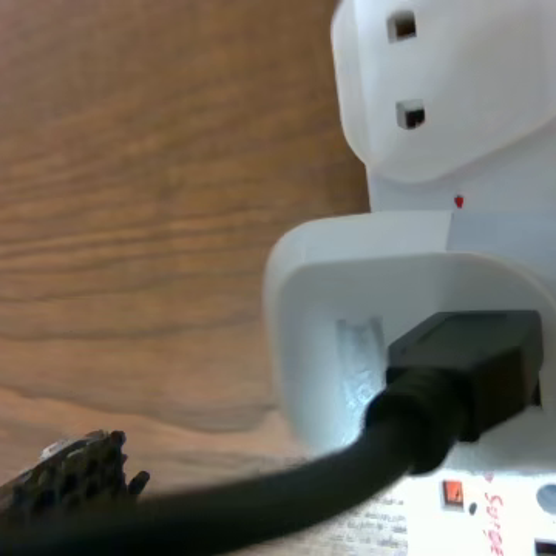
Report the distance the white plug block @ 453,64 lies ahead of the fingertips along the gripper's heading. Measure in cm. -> 4.1cm
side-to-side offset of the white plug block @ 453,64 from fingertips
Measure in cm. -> right by 2.1cm
